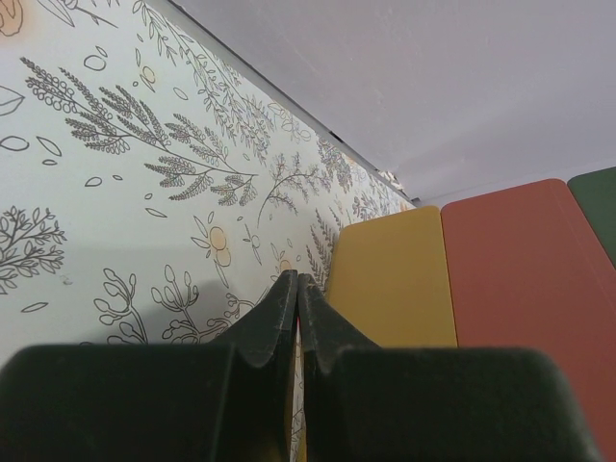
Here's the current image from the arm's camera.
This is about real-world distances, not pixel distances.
Measure how far the spot at pixel (279, 306) and the spot at pixel (182, 35) are from each other.
Answer: My estimate is 130 mm.
Out of the spot at pixel (279, 306) and the spot at pixel (182, 35), which one is the farther away?
Answer: The spot at pixel (182, 35) is further away.
How much distance separates the camera from the spot at pixel (72, 283)?
Answer: About 97 mm from the camera.
The spot at pixel (482, 84) or the spot at pixel (227, 37): which one is nearer the camera?
Answer: That's the spot at pixel (227, 37).
